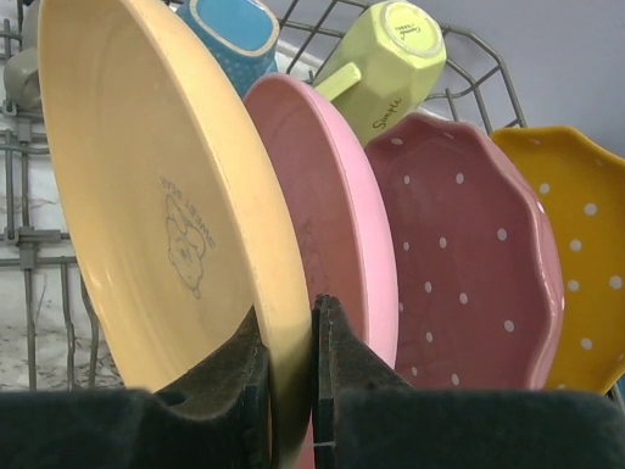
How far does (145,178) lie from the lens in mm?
206

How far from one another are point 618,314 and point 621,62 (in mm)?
283

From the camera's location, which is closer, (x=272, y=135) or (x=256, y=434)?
(x=256, y=434)

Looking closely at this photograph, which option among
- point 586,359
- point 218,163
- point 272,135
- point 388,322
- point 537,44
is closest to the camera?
point 218,163

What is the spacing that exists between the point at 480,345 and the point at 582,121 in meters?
0.39

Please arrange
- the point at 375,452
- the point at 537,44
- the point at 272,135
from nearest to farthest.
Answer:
the point at 375,452, the point at 272,135, the point at 537,44

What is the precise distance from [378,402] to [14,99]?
1.079ft

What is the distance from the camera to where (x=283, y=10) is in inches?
15.63

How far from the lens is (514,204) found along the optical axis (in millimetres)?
214

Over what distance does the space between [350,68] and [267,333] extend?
0.900ft

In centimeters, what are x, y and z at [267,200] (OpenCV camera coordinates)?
(-1.0, -0.8, 10.9)

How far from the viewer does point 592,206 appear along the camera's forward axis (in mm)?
304

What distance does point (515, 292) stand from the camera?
0.23 meters

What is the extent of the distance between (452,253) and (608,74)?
325 millimetres

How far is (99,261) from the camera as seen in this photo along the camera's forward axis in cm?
24.9

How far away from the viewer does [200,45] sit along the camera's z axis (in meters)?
0.12

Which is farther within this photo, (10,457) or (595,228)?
(595,228)

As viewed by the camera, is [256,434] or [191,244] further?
[191,244]

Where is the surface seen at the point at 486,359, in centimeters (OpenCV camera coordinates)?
(9.2, 6.6, 24.7)

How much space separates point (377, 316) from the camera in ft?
0.52

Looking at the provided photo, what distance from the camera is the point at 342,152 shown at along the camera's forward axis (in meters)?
0.17

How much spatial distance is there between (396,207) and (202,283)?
0.17m

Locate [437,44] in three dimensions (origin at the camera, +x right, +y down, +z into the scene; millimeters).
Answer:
(88, -134, 336)
